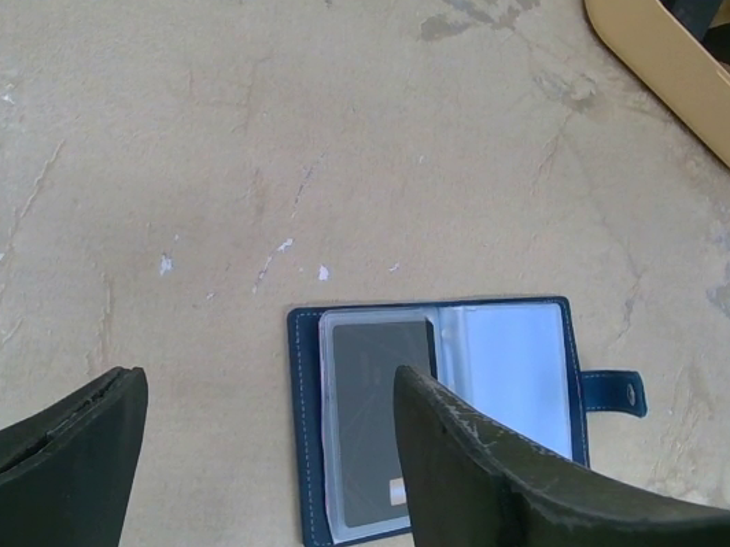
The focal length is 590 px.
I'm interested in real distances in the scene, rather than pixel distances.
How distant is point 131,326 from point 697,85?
13.29 inches

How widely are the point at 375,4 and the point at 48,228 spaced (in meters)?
0.196

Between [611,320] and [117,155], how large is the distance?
27.2cm

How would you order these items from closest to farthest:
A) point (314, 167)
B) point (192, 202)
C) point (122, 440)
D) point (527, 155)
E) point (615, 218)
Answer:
point (122, 440), point (192, 202), point (314, 167), point (527, 155), point (615, 218)

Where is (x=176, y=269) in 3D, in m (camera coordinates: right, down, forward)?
(-0.079, -0.002, 0.240)

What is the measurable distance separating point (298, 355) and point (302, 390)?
0.015m

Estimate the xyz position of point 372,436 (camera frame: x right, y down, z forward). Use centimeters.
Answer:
(0.2, 7.1, 25.7)

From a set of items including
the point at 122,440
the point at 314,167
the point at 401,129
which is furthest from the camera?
the point at 401,129

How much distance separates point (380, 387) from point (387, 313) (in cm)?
3.3

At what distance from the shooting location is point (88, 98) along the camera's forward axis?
0.233 m

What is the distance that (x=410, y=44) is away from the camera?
31.1 centimetres

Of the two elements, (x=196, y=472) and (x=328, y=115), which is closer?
(x=196, y=472)

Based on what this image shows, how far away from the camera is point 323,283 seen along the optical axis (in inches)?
10.59

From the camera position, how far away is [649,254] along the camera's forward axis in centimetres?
36.5

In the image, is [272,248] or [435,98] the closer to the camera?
[272,248]

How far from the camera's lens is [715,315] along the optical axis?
38.3 centimetres

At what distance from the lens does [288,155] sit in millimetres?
270

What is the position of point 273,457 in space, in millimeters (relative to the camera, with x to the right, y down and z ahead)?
(-39, 78, 247)

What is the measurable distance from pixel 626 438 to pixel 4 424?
0.307 meters

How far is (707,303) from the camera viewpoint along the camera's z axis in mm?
381

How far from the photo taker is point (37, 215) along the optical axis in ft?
0.716

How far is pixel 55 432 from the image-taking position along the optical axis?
0.090 meters

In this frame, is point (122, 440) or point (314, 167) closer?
point (122, 440)
